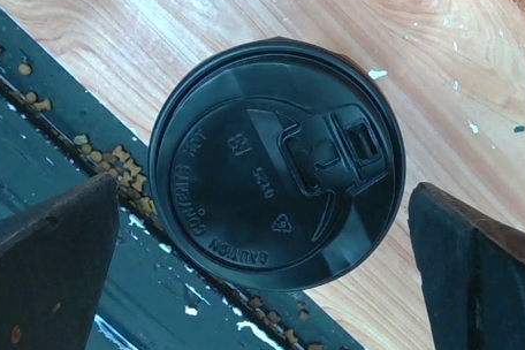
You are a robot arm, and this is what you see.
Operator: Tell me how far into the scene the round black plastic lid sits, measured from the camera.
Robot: 15.9 centimeters
